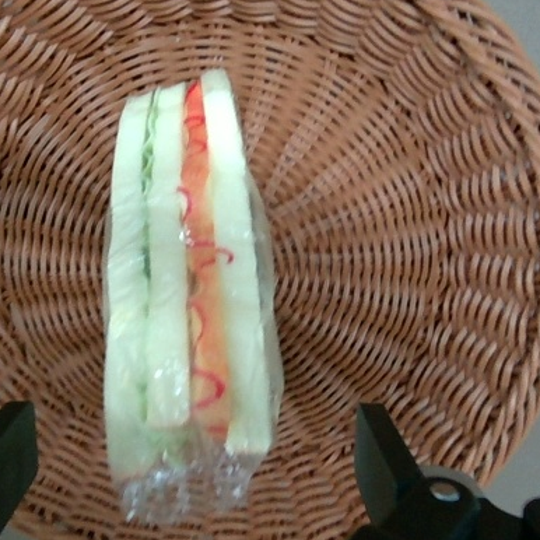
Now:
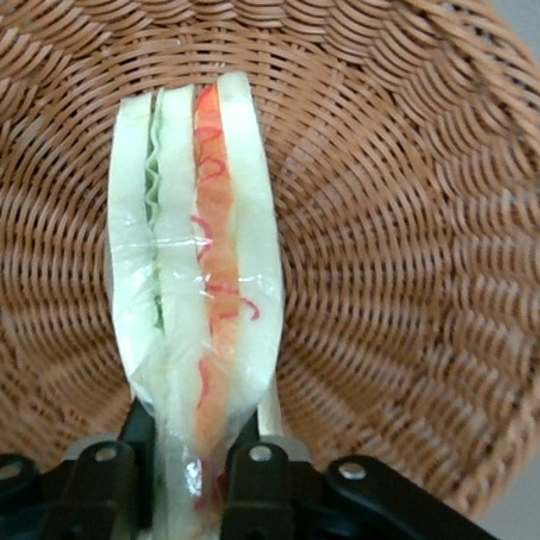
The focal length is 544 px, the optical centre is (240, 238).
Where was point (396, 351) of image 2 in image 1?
[398, 333]
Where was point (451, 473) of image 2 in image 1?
[456, 447]
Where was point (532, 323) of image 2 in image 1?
[527, 294]
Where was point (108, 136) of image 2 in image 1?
[112, 130]
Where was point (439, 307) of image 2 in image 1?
[438, 286]
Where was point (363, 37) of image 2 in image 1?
[353, 26]
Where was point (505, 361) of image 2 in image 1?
[503, 333]
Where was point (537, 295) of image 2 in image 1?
[531, 267]
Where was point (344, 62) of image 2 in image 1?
[337, 52]
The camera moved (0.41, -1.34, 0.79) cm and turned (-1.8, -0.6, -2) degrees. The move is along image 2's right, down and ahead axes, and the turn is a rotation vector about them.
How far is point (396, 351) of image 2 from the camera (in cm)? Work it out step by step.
Same point in image 1: (398, 333)
Lens distortion: small
With the camera's turn undone = (398, 333) rotated by (1.8, 0.6, 2) degrees = (400, 321)
Parallax in y = 321 − 351 = -30 px
Pixels from centre = 321 − 238 = 83 px
Depth = (focal length × move down − pixels from centre × move ahead) / parallax = (544 × (-1.34) − 83 × 0.79) / (-30) = (-728.96 − 65.57) / (-30) = -794.53 / (-30) = 26.5 cm
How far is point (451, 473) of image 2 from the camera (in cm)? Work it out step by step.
Same point in image 1: (456, 447)
Lens distortion: small
With the camera's turn undone = (456, 447) rotated by (1.8, 0.6, 2) degrees = (453, 436)
Parallax in y = 436 − 473 = -37 px
Pixels from centre = 436 − 238 = 198 px
Depth = (focal length × move down − pixels from centre × move ahead) / parallax = (544 × (-1.34) − 198 × 0.79) / (-37) = (-728.96 − 156.42) / (-37) = -885.38 / (-37) = 23.9 cm
